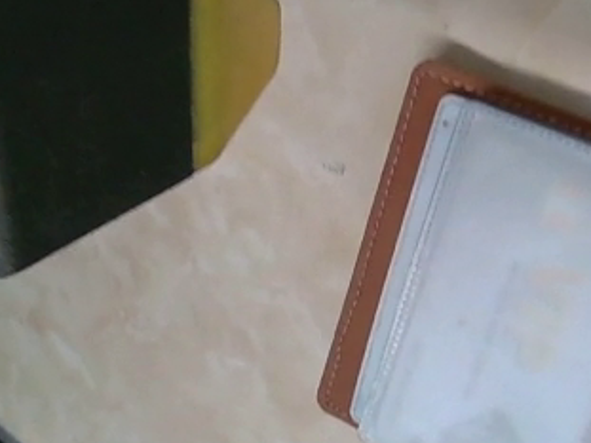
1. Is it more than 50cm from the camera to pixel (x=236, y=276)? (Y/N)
N.
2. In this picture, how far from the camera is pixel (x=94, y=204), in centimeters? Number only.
12.8
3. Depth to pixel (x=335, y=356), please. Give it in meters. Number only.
0.210
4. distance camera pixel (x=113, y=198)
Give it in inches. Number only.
5.1
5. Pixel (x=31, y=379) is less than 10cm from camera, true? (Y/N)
N.
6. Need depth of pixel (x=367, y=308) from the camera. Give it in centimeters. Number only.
19.8
